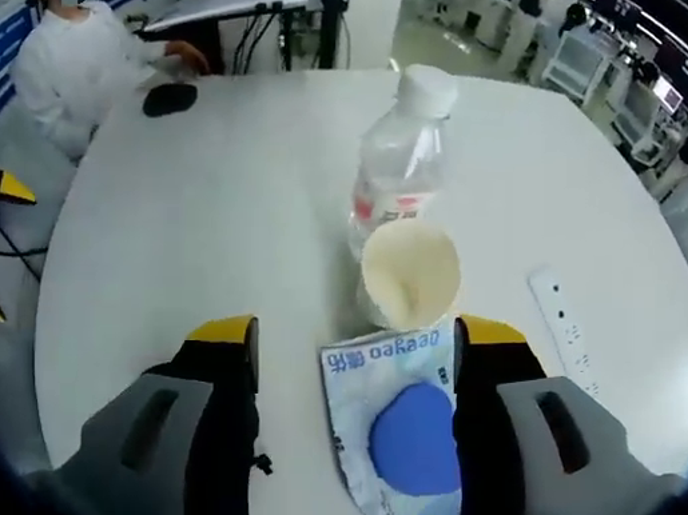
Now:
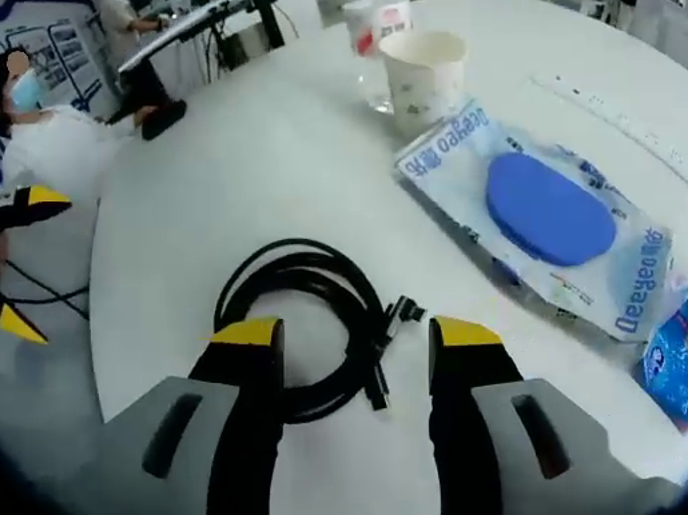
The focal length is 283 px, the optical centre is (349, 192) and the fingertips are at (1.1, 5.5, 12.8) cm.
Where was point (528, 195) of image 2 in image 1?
[410, 433]
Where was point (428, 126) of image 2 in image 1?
[375, 324]
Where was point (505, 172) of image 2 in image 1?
[411, 404]
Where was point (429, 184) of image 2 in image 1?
[337, 385]
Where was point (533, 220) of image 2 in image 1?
[396, 455]
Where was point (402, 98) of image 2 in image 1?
[366, 285]
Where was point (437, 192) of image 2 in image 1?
[338, 397]
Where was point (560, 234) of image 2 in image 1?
[407, 468]
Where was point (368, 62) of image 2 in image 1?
[359, 225]
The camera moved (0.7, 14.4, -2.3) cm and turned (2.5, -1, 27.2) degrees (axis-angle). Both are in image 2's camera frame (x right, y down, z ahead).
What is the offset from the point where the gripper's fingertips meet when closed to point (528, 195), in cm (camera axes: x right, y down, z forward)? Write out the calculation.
Same point in image 1: (410, 433)
Lens distortion: too large to triangulate
Depth by eye ≈ 16.2 cm
Right of the camera ≈ 11.9 cm
Down from the camera ≈ 0.2 cm
Offset = (right, down, depth) − fingertips = (11.9, 0.2, 16.2) − (1.1, 5.5, 12.8) = (10.8, -5.3, 3.4) cm
Between the fingers? no
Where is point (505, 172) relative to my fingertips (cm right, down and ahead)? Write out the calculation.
Same point in image 1: (411, 404)
Lens distortion: too large to triangulate
Depth by eye ≈ 18.0 cm
Right of the camera ≈ 11.1 cm
Down from the camera ≈ -1.4 cm
Offset = (right, down, depth) − fingertips = (11.1, -1.4, 18.0) − (1.1, 5.5, 12.8) = (10.0, -6.9, 5.2) cm
Between the fingers? no
